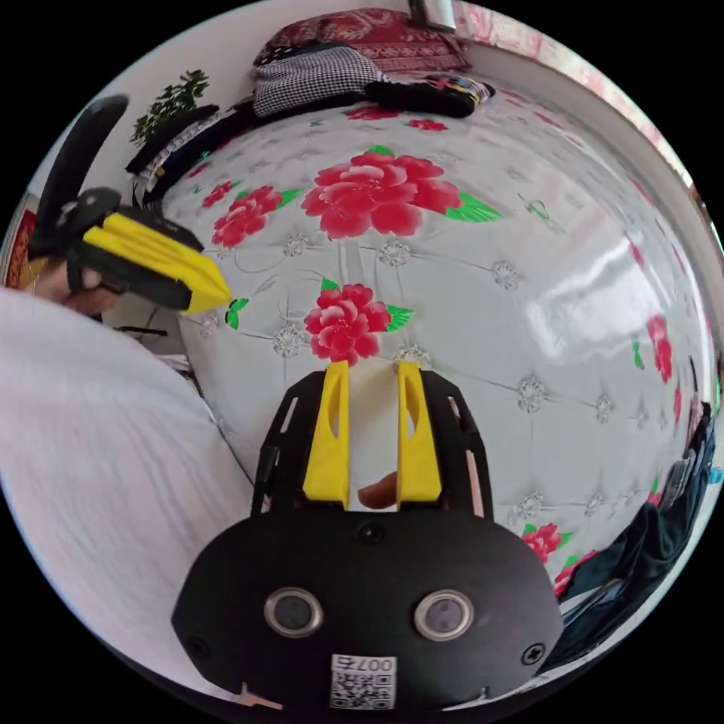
From the look of it, point 445,544 is 3.9 cm from the camera.
The distance between the lens and point 327,553 is 3.9 cm.
The range from the camera to point 434,519 is 4.5 cm.
Point 302,522 lies at roughly 4.6 cm from the camera.
Seen from the camera, point 397,531 lies at a depth of 4.4 cm.
distance from point 406,519 to point 415,527 is roughly 0.3 cm
The real-world distance between point 327,553 and point 397,531 is approximately 1.8 cm.
Point 445,544 and point 302,522 sit about 3.7 cm from each other.
